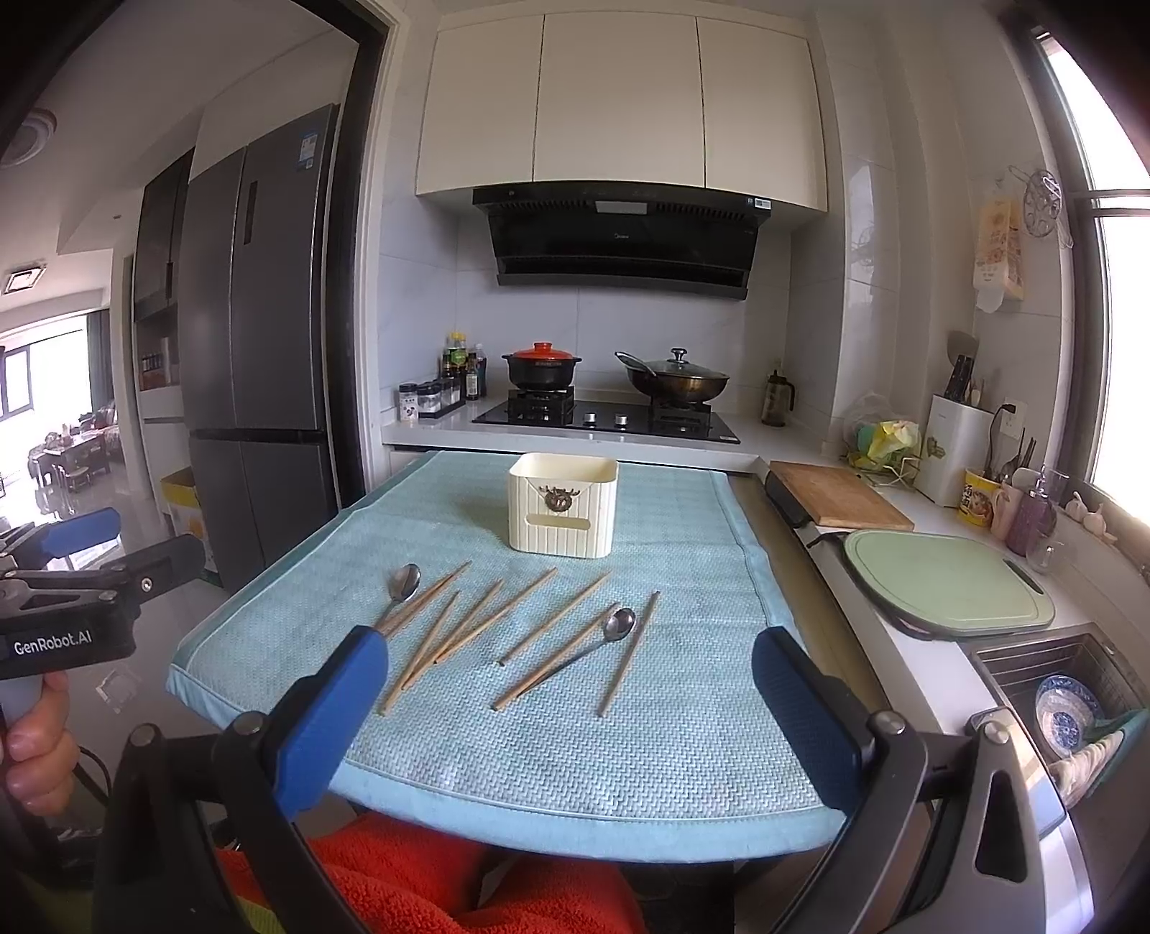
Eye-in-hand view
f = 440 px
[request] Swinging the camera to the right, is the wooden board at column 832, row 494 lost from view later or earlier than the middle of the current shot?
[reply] Later
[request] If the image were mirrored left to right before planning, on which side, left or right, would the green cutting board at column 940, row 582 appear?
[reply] Left
